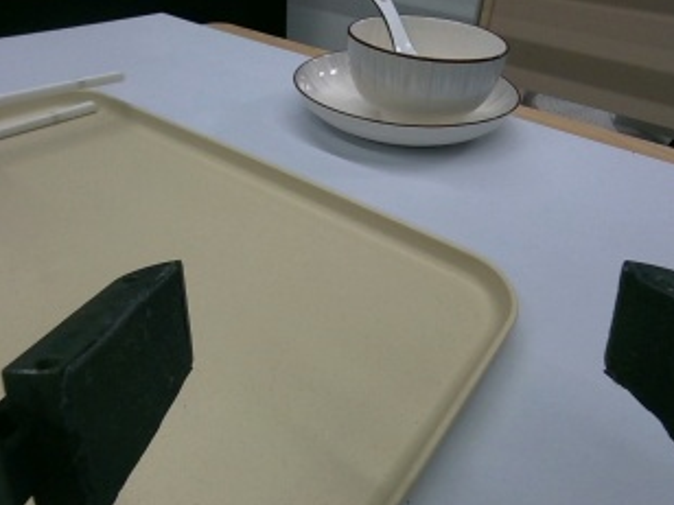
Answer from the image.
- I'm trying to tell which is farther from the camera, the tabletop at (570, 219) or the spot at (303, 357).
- the tabletop at (570, 219)
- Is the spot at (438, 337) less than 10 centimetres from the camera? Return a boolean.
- False
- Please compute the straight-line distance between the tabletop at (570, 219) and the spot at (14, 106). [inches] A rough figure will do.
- Around 15 inches, point to point.
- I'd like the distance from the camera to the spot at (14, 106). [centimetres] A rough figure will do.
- I'd estimate 35 centimetres.
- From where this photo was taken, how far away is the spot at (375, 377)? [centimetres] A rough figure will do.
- Roughly 19 centimetres from the viewpoint.
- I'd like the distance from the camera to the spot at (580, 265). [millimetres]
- The camera is 247 millimetres from the spot at (580, 265).
